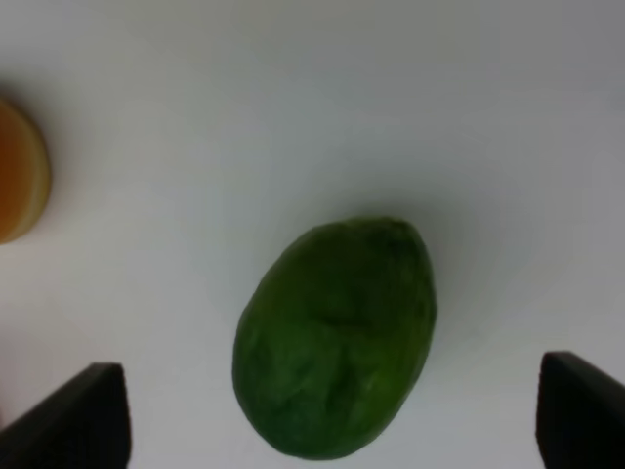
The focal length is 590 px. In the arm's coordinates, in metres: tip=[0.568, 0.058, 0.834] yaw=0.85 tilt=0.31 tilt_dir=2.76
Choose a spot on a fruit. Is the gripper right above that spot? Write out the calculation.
Fruit: at (335, 331)
Spot straight below the gripper: (344, 336)
Error right in the image ≈ -0.003 m
Error up in the image ≈ 0.002 m
Image right, in the arm's axes = (cos(yaw), sin(yaw)) = (cos(0.85), sin(0.85)) = (0.660, 0.751)
Image up, in the arm's axes = (-sin(yaw), cos(yaw)) = (-0.751, 0.660)
Move = error right × image right + error up × image up = -0.003 × (0.660, 0.751) + 0.002 × (-0.751, 0.660) = (-0.003, -0.001) m
Target = tip + move = (0.568, 0.058) + (-0.003, -0.001) = (0.565, 0.057) m
Distance to move = √((-0.003)² + (-0.001)²) = 0.003 m
Lined up (within 0.02 m)? 0.003 < 0.02, so yes
